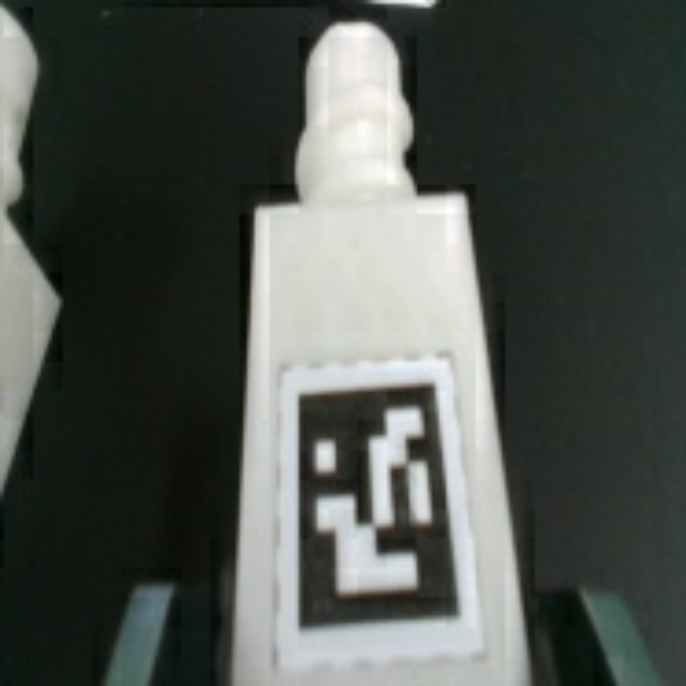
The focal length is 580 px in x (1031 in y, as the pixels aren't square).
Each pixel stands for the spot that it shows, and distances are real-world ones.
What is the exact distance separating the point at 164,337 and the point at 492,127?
89 millimetres

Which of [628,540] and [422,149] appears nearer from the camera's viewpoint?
[628,540]

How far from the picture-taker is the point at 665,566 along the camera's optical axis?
11.1 centimetres

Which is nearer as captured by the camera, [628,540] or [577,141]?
[628,540]

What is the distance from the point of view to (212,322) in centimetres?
13.4

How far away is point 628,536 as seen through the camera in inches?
4.46

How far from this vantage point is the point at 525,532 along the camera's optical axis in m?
0.11

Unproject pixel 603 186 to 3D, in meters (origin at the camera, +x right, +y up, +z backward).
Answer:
(0.065, 0.022, -0.146)

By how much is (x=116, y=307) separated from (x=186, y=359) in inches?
0.79

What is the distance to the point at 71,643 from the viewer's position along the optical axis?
108 mm

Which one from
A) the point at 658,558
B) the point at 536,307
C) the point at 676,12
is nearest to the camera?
the point at 658,558

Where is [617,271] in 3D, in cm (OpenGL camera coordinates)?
(6.4, 0.9, -13.7)

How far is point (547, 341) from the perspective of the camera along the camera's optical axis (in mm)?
130

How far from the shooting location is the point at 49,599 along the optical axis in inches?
4.37

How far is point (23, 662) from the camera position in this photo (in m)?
0.11

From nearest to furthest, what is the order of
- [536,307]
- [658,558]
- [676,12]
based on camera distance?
[658,558]
[536,307]
[676,12]

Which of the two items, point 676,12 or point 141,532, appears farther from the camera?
point 676,12

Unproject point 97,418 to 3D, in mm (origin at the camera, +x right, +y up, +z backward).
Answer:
(-53, -9, -125)

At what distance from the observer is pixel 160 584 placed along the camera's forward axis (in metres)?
0.11

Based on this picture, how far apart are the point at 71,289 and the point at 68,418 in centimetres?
2.1

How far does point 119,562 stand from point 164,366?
2.7cm

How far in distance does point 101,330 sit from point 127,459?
22mm

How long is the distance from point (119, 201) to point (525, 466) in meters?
0.10
